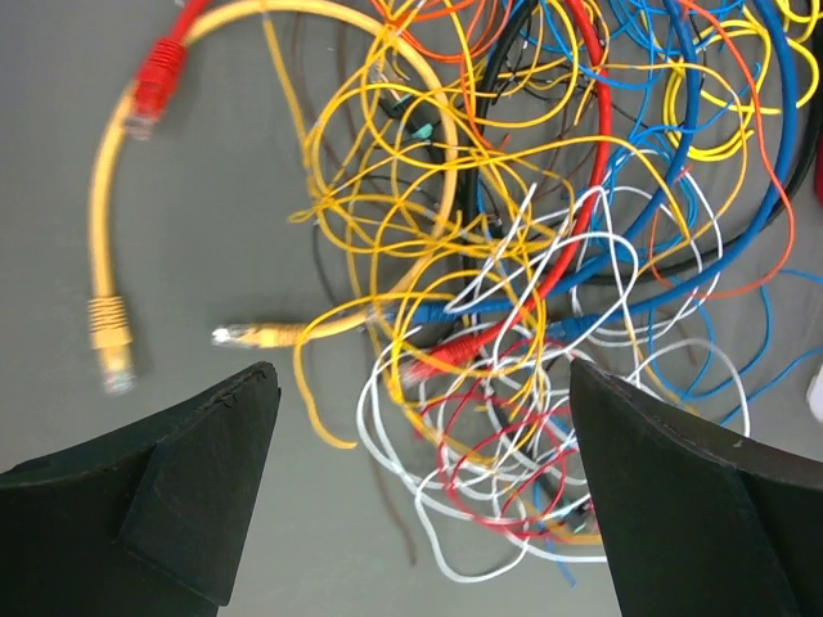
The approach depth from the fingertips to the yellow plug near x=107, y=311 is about 0.059 meters.
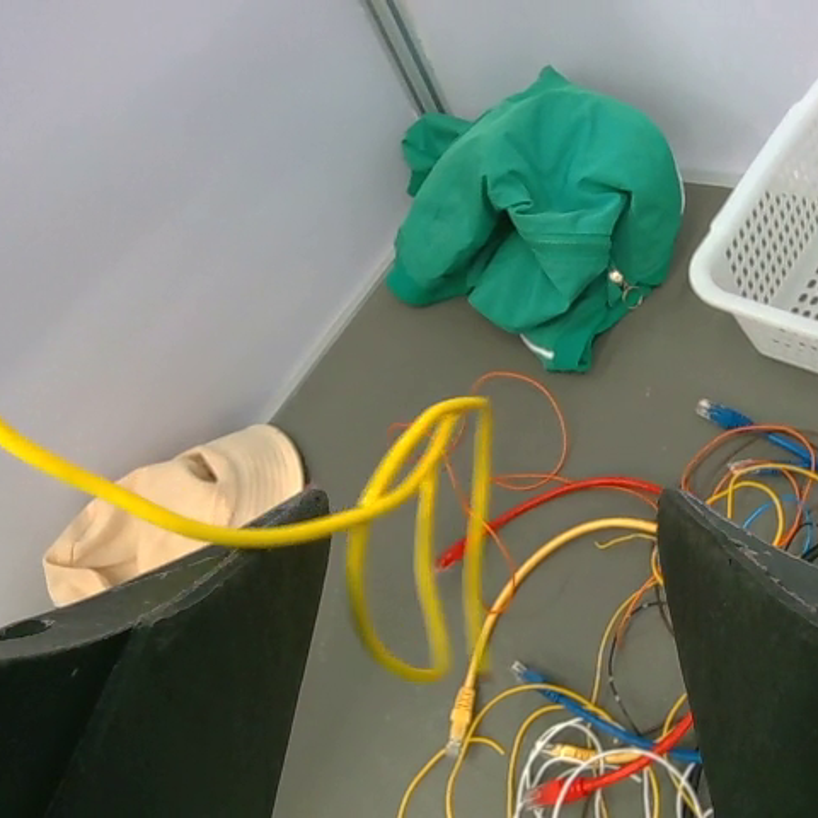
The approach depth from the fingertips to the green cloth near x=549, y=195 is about 0.403 meters.
